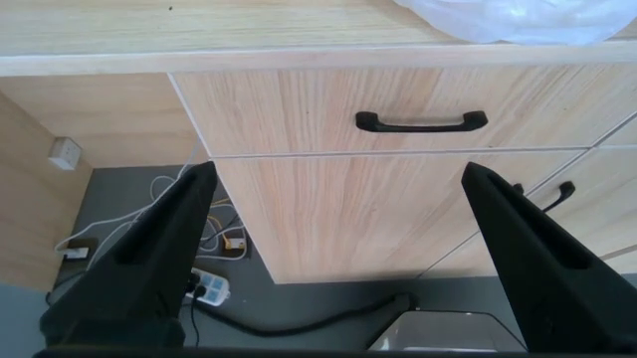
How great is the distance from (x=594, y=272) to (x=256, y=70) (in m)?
0.228

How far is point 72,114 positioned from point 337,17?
897 mm

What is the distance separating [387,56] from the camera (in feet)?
0.799

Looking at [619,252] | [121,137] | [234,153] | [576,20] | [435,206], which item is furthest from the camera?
[121,137]

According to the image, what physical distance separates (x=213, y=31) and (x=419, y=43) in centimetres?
14.9

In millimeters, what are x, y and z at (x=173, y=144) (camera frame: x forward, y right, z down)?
(977, -422, -107)

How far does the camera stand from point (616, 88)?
0.932 feet

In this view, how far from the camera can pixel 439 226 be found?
0.562 metres

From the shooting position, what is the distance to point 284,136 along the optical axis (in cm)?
32.3

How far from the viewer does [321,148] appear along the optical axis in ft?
1.135

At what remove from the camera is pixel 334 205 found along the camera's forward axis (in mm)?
468

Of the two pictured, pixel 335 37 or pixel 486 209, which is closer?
pixel 486 209

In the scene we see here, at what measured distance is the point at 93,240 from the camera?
956 millimetres

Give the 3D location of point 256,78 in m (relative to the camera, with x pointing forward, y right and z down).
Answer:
(0.255, -0.047, -0.079)

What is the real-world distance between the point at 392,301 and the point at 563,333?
2.975ft

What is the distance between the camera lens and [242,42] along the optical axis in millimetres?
236

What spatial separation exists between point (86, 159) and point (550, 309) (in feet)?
4.008

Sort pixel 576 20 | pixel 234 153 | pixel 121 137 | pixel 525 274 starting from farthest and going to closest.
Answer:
pixel 121 137 > pixel 234 153 > pixel 576 20 > pixel 525 274

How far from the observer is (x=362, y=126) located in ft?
0.984

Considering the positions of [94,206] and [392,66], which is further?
[94,206]

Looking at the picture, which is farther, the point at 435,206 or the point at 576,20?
the point at 435,206

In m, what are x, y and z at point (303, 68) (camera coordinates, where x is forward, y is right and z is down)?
(0.247, -0.010, -0.084)
